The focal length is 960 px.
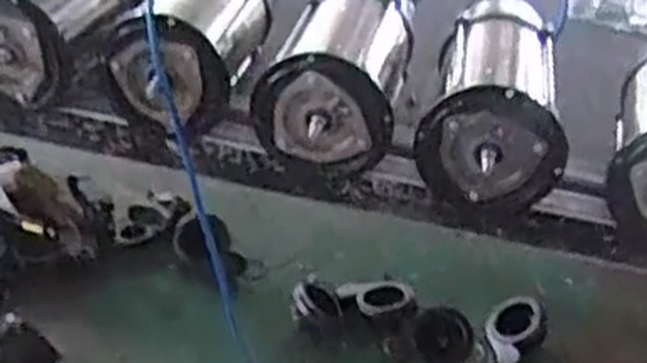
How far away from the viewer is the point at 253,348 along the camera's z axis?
200.6 cm

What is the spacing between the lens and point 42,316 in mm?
1957

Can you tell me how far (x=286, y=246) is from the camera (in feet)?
7.256

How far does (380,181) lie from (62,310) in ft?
4.042

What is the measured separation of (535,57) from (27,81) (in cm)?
54.7

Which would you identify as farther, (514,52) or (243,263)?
(243,263)

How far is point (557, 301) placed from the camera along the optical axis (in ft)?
6.483

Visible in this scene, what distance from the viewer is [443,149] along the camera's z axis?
96.5cm

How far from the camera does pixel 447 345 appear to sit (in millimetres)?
1964

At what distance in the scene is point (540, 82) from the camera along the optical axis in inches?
38.78

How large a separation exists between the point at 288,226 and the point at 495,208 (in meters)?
1.253

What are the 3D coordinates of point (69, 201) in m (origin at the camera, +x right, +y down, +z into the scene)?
(-0.577, 0.046, 2.181)

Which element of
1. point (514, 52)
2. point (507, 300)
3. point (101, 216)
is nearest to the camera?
point (514, 52)

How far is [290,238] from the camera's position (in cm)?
221.1

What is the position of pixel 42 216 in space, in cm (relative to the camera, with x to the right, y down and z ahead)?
(-63.0, 7.9, 215.5)

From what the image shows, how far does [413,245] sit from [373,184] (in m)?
1.063

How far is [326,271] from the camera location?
7.112 ft

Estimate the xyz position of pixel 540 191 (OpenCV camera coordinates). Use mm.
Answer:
(218, 10, 970)

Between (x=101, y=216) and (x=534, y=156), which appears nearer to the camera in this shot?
(x=534, y=156)

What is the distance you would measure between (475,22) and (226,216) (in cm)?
122.3

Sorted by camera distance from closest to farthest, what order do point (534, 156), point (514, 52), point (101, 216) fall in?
point (534, 156)
point (514, 52)
point (101, 216)

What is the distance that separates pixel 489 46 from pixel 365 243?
1115mm

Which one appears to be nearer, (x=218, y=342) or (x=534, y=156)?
(x=534, y=156)
